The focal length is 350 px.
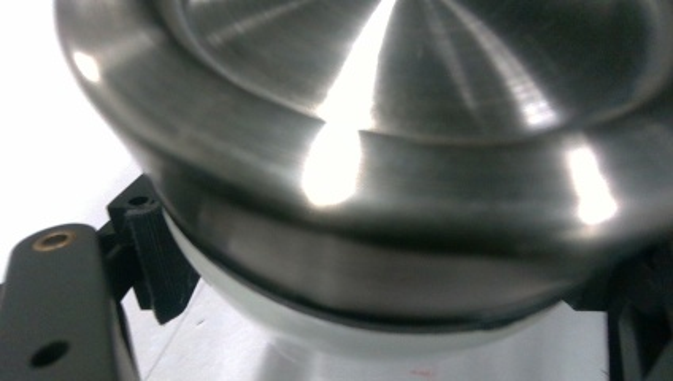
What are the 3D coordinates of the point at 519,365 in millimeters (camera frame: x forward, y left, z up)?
(168, -90, -86)

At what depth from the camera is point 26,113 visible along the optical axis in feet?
0.710

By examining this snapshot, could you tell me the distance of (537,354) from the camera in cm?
17.2

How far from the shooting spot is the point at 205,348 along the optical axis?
6.25 inches

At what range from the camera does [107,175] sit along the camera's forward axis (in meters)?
0.199

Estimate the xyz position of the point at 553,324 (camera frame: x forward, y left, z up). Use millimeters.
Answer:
(180, -114, -71)

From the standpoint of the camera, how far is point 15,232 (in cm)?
17.8

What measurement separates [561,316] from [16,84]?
1.190 feet

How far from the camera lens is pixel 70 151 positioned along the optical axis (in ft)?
0.673

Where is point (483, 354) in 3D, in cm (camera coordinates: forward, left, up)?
(16.9, -7.2, -8.1)

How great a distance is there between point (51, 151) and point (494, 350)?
0.891 feet

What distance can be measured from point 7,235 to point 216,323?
4.71 inches

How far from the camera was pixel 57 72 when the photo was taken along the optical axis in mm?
237

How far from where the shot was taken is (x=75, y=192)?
192mm

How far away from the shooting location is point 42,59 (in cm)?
24.1
